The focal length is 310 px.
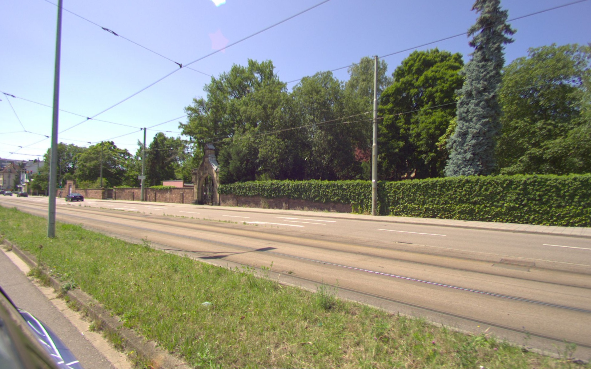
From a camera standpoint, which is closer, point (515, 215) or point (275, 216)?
point (515, 215)

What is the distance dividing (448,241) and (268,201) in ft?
61.9

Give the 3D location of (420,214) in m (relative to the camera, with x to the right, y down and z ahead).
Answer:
(7.98, 1.84, 18.93)

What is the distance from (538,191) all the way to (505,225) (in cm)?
301

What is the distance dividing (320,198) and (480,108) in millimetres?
11893

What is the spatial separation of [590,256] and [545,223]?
28.3ft

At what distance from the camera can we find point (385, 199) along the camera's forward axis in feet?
67.3

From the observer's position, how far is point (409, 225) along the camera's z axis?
49.3 feet

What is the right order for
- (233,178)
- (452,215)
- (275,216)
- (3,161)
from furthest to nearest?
(3,161)
(233,178)
(275,216)
(452,215)

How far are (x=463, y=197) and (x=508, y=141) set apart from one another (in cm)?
1044

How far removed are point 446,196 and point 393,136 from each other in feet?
67.5

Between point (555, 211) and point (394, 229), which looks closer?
point (394, 229)

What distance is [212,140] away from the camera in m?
37.4

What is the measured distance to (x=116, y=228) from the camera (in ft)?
42.5

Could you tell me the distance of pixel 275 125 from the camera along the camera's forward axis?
3101 cm

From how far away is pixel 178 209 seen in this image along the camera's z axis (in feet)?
90.6

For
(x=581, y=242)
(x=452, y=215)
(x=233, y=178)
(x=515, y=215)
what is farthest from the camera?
(x=233, y=178)

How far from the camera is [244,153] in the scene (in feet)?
101

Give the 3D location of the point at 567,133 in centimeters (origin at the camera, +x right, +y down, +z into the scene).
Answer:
(1931, -337, 2148)

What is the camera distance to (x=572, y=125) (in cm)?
1999

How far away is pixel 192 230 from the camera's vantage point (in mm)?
12275

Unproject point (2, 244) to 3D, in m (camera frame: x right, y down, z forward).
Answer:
(-7.77, 1.58, 8.26)

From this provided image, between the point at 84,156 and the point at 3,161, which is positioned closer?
the point at 3,161
